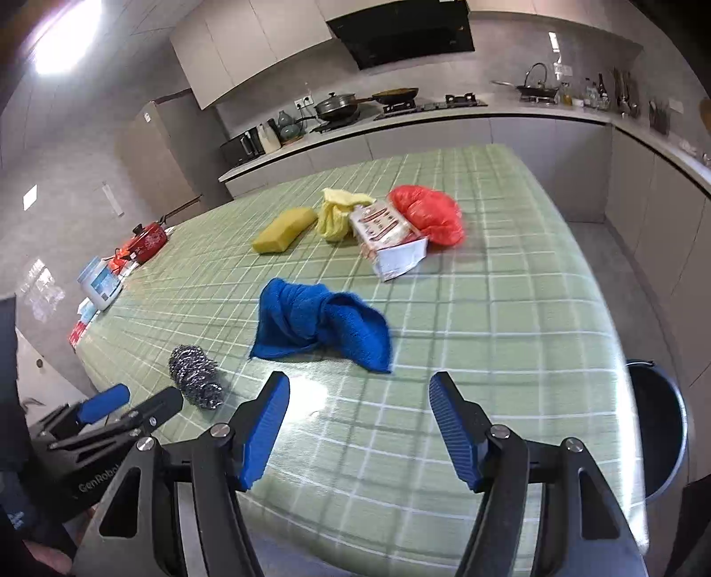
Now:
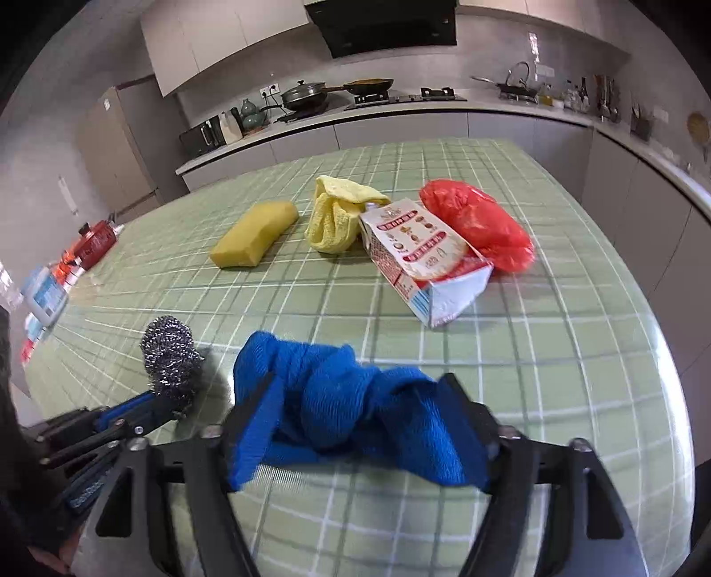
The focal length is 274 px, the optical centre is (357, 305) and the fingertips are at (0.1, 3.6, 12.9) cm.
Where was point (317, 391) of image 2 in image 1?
[297, 306]
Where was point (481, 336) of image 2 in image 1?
[416, 285]
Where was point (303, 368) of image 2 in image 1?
[294, 295]
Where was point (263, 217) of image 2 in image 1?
[289, 218]
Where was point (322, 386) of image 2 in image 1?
[300, 301]
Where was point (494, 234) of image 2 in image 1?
[428, 218]
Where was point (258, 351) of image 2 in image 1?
[274, 285]
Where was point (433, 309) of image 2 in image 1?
[382, 267]
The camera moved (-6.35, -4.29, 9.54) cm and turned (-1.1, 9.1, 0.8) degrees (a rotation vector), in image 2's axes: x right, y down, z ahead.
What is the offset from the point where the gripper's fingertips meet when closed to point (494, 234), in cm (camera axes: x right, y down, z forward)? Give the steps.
Same point in image 1: (428, 218)
Lens distortion: too large to triangulate
Depth ~ 16.2 cm
Right of the camera ~ 9.1 cm
Down from the camera ~ -4.7 cm
From the fingertips = (right, down, depth) - fingertips = (9.1, -4.7, 16.2) - (0.1, 3.6, 12.9) = (9.0, -8.3, 3.3) cm
If I closed now, would that point be between the fingertips? no
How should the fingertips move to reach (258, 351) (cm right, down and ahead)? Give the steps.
Same point in image 1: (274, 285)
Lens distortion: small
With the camera's turn undone = (274, 285) rotated by (1.1, -9.1, -0.8) degrees = (223, 280)
Parallax in y = 280 - 351 = -71 px
Pixels from centre = 280 - 305 = -25 px
Depth = (focal length * move down - pixels from centre * move ahead) / parallax = (274 * (-4.29) - (-25) * 9.54) / (-71) = (-1175.46 - (-238.5)) / (-71) = -936.96 / (-71) = 13.2 cm
Right of the camera ~ -5.1 cm
Down from the camera ~ 2.4 cm
From the fingertips = (right, down, depth) - fingertips = (-5.1, 2.4, 13.2) - (0.1, 3.6, 12.9) = (-5.2, -1.2, 0.3) cm
If I closed now, would that point be between the fingertips? no
